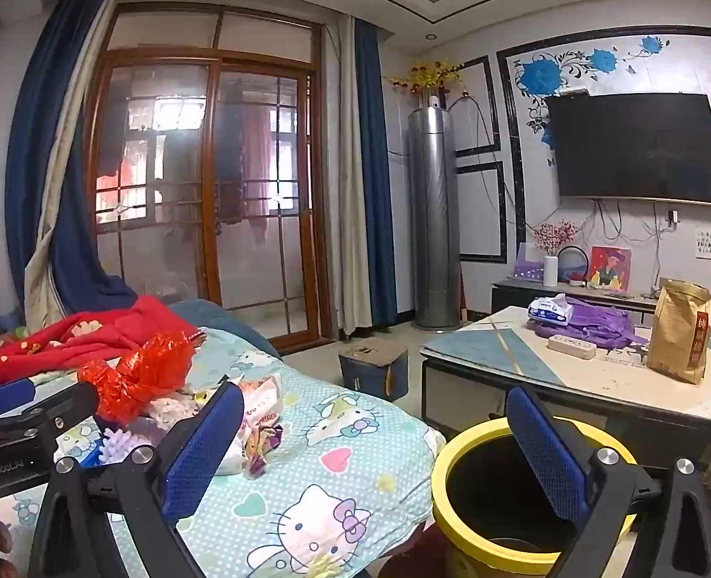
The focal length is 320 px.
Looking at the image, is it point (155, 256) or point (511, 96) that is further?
point (511, 96)

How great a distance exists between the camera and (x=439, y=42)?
7.642ft

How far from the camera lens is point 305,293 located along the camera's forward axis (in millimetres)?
2420

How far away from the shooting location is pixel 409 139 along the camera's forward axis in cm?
245.3

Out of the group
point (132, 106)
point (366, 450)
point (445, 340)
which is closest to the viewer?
point (366, 450)

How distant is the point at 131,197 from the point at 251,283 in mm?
1030

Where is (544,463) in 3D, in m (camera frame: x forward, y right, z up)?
(0.072, 0.054, -0.051)

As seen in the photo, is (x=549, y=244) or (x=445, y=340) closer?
(x=445, y=340)

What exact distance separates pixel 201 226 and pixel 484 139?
2.209 metres

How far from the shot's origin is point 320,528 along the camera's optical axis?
0.212m

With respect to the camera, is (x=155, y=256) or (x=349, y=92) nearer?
(x=155, y=256)

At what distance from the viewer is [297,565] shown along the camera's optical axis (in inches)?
7.10

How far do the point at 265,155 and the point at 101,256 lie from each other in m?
1.315

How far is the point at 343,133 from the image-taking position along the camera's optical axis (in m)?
2.151

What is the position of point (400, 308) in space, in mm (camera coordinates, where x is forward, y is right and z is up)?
(2674, 378, -166)

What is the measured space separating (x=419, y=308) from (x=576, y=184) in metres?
1.556

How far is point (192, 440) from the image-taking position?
7.5 centimetres

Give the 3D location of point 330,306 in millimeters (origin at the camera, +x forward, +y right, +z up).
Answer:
(2401, -186, -128)

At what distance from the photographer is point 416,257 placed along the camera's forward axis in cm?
256.6

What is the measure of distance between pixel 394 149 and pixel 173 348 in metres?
2.626

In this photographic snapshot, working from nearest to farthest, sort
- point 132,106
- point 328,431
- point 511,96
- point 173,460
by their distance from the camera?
1. point 173,460
2. point 328,431
3. point 132,106
4. point 511,96

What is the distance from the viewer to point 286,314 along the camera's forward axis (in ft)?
7.744

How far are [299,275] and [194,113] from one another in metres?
1.427
